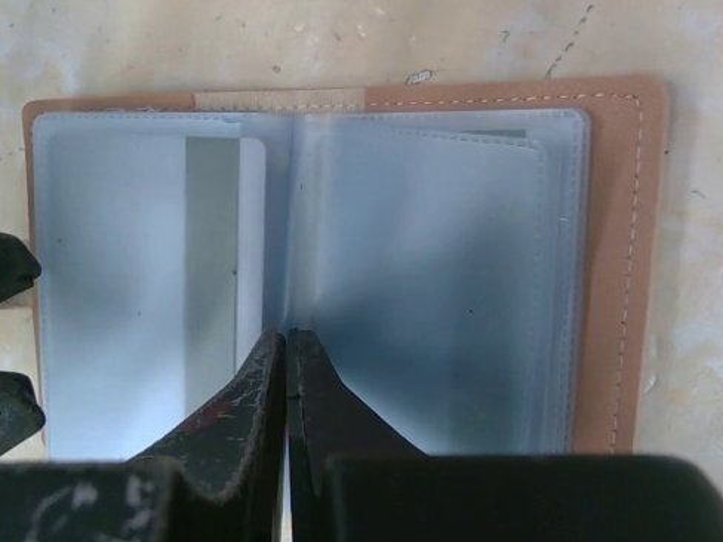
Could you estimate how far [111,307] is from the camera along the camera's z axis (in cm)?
15.5

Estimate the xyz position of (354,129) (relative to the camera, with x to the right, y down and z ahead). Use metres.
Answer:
(-0.002, -0.031, 0.139)

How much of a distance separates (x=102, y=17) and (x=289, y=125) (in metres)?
0.069

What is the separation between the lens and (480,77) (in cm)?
13.2

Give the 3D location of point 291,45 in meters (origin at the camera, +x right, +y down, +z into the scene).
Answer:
(-0.017, -0.052, 0.146)

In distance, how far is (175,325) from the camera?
0.151 m

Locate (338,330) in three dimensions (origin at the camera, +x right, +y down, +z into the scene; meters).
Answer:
(-0.005, 0.013, 0.144)

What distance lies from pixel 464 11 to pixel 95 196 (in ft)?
0.314

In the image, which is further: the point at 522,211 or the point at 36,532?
the point at 522,211

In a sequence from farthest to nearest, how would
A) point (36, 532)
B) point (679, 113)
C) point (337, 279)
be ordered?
point (337, 279) → point (679, 113) → point (36, 532)

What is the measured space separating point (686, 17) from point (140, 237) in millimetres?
122

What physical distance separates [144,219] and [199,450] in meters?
0.085

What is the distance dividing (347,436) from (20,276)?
104mm

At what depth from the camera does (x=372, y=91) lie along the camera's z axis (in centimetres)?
14.0

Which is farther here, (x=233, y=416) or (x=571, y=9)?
(x=571, y=9)

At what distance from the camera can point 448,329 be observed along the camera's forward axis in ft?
0.442

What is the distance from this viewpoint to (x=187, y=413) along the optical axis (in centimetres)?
15.3

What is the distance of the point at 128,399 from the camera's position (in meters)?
0.158

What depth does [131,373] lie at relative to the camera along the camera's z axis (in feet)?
0.514

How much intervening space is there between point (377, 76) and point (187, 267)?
6.2 centimetres

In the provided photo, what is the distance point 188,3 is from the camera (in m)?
0.155

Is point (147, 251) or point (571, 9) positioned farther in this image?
point (147, 251)

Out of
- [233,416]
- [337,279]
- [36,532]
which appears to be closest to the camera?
[36,532]
